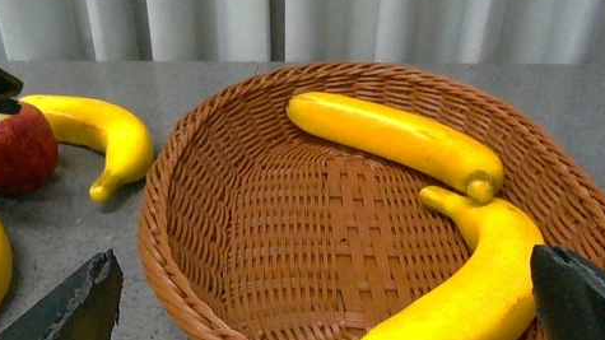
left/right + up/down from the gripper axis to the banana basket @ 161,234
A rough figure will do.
6 centimetres to the left / 9 centimetres down
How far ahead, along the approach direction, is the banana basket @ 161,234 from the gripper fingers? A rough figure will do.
12 centimetres
